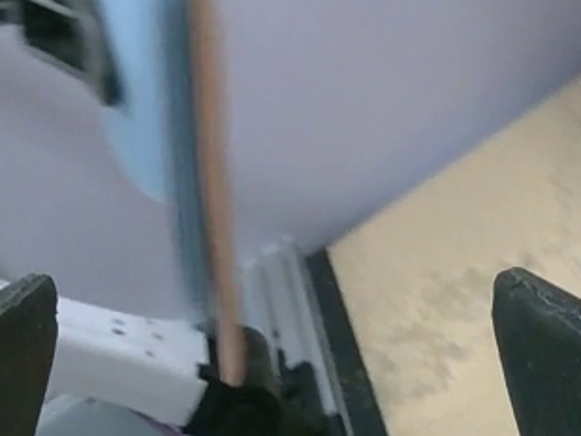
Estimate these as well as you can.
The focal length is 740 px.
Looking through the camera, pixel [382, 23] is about 28.4 in away.
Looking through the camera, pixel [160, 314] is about 34.9 in away.
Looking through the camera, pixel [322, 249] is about 32.5 in away.
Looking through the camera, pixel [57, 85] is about 27.9 in away.
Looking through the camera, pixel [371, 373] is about 25.8 in away.
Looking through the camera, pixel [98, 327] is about 19.9 in away.
